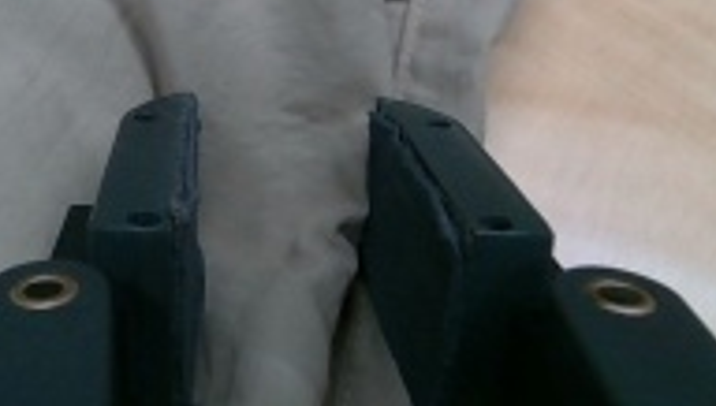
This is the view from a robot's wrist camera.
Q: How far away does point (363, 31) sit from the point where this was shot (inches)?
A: I'd say 4.3 inches.
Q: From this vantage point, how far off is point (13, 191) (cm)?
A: That's 9.4 centimetres.
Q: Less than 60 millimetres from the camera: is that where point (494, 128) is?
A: no
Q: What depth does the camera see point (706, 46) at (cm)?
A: I'd say 14.6 centimetres.
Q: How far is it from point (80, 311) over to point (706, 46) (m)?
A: My estimate is 0.119 metres.
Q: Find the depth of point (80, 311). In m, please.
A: The depth is 0.066 metres.
